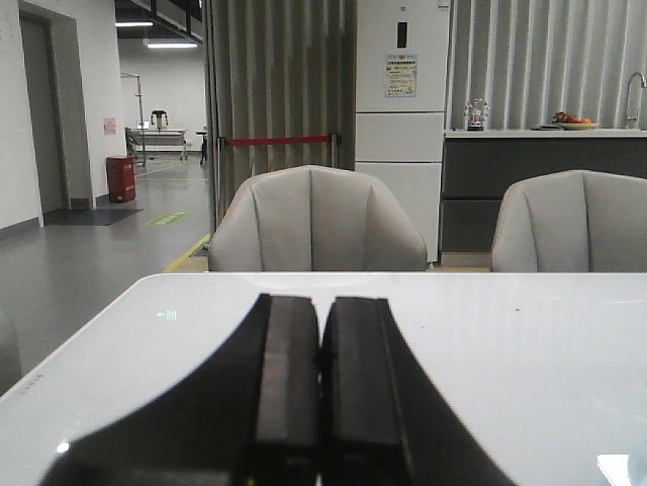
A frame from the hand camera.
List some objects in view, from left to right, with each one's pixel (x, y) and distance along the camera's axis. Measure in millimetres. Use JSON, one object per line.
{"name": "beige chair", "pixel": [303, 218], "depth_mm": 1225}
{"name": "beige chair", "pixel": [571, 221], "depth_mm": 1111}

